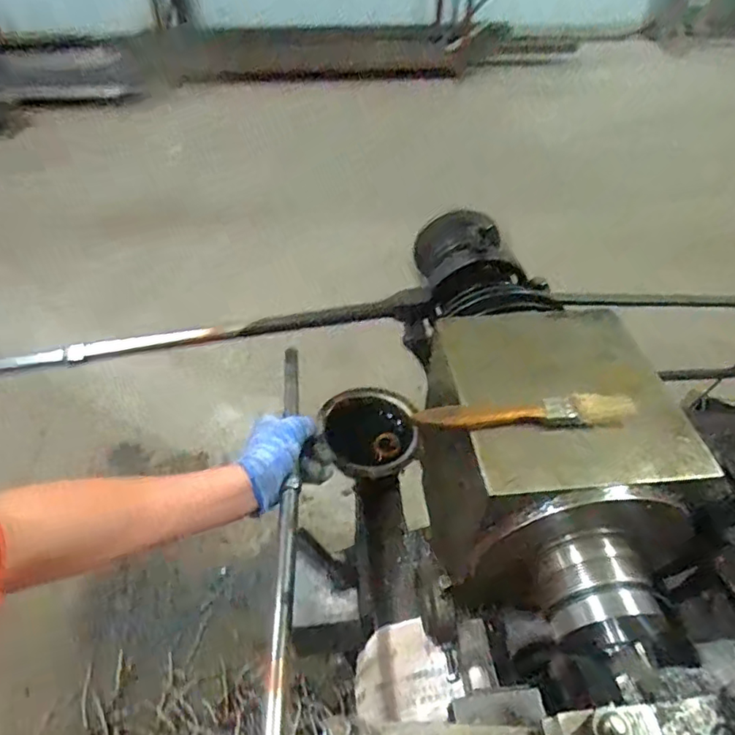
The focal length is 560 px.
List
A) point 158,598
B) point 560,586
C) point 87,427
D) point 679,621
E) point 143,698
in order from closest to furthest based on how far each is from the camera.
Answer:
point 560,586, point 679,621, point 87,427, point 143,698, point 158,598

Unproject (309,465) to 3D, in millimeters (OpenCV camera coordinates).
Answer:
(-61, 102, 579)

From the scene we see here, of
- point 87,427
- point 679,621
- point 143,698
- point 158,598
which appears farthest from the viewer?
point 158,598

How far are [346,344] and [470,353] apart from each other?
0.686 ft

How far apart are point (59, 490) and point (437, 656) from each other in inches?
14.29

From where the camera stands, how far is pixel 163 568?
4.367 feet

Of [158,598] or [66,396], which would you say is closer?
[66,396]

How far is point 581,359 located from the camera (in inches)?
17.77

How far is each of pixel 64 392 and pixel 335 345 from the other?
30.7 cm

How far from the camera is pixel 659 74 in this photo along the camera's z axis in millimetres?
635

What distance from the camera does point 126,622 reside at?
1.255 metres

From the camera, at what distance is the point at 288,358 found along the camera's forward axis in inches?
25.35

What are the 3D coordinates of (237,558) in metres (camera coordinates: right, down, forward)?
(-0.323, 0.473, 1.376)

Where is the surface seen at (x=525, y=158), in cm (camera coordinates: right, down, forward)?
(18.8, -24.9, 66.2)

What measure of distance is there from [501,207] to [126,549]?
57.4 centimetres

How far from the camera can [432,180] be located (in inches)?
23.68

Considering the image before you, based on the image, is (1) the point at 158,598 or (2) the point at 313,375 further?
(1) the point at 158,598

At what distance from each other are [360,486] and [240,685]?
735mm

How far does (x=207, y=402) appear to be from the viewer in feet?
2.207

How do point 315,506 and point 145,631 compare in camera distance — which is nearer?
point 315,506

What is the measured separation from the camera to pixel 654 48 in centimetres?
60.7

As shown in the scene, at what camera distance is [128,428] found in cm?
67.7

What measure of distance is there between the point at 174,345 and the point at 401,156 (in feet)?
0.999
